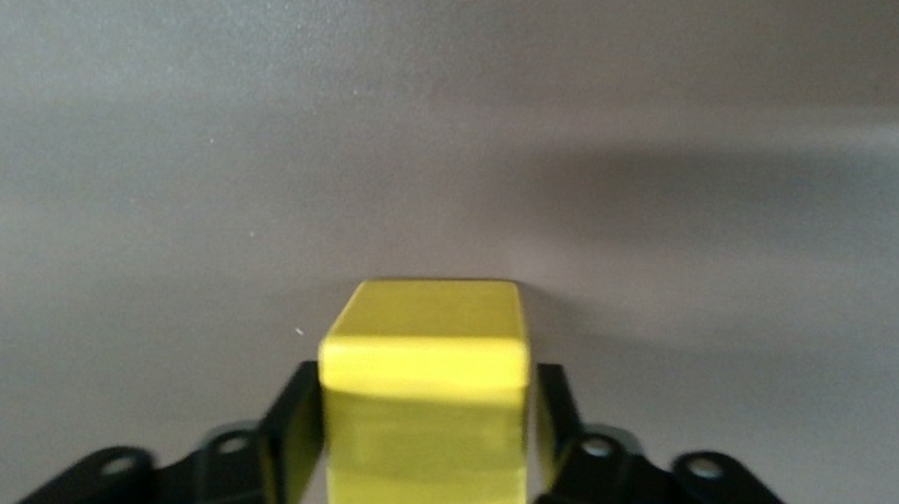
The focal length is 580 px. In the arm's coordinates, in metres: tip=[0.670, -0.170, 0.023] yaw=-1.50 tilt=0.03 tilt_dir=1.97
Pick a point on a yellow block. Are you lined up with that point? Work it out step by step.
Yellow block: at (425, 360)
Going straight down, the gripper lands at: (435, 395)
Error right in the picture ≈ 0.000 m
Error up in the picture ≈ 0.022 m
Picture right, in the arm's axes = (cos(yaw), sin(yaw)) = (cos(-1.50), sin(-1.50)) = (0.071, -0.997)
Picture up, in the arm's axes = (-sin(yaw), cos(yaw)) = (0.997, 0.071)
Move = error right × picture right + error up × picture up = 0.000 × (0.071, -0.997) + 0.022 × (0.997, 0.071) = (0.022, 0.002) m
Goal = tip + move = (0.670, -0.170) + (0.022, 0.002) = (0.692, -0.168) m
Distance to move = √(0.022² + 0.002²) = 0.022 m
Lined up (within 0.02 m)? 0.022 ≥ 0.02, so no
